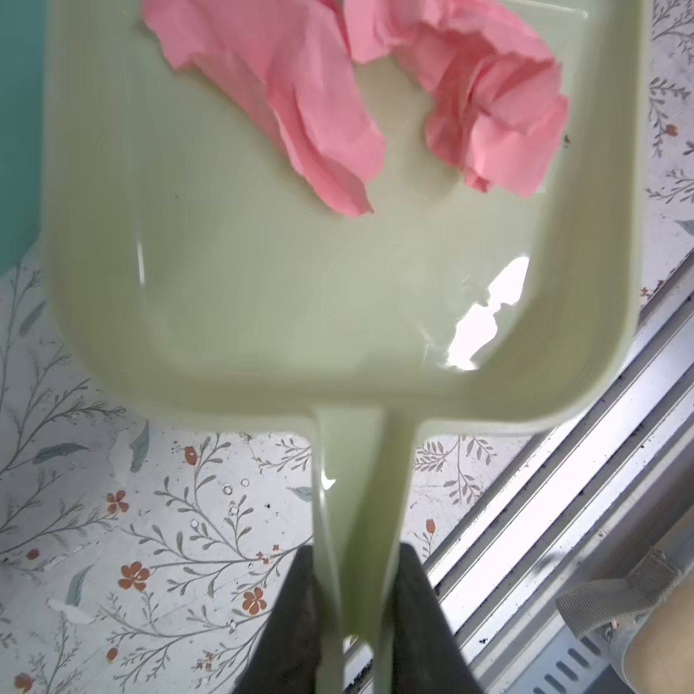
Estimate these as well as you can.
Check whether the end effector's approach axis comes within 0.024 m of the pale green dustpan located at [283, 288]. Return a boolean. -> false
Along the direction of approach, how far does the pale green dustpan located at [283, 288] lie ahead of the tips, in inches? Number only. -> 1.2
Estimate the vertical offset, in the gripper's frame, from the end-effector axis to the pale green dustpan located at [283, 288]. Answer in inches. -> up by 2.2
